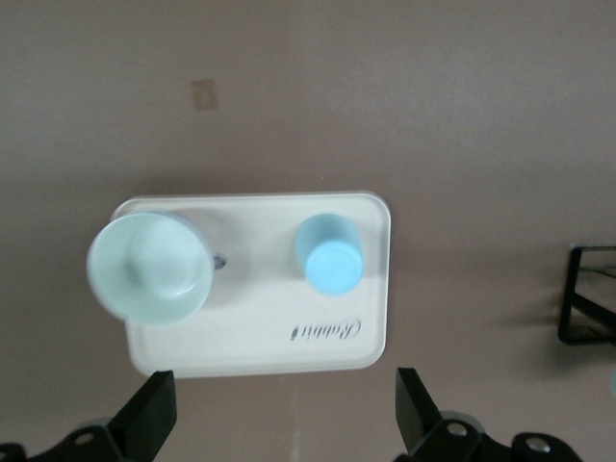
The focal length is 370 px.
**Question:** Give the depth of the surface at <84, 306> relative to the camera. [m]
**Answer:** About 0.433 meters

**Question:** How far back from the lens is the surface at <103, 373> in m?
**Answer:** About 0.456 meters

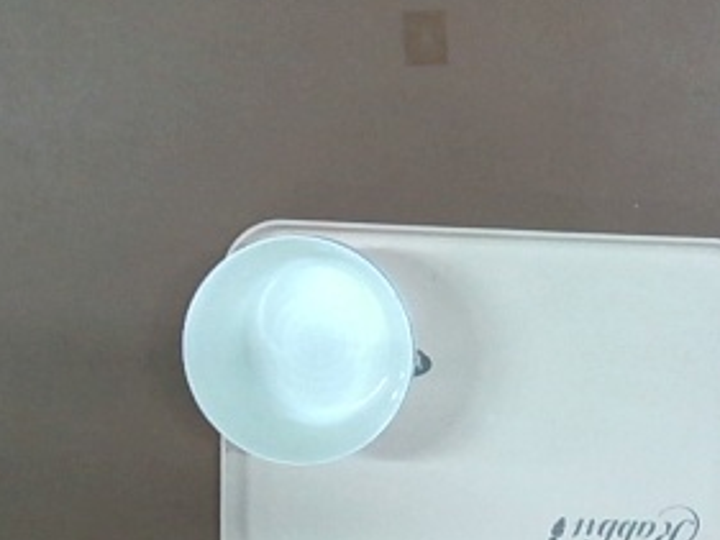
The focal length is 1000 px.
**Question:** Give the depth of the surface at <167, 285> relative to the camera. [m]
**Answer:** About 0.592 meters

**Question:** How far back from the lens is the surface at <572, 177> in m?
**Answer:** About 0.547 meters

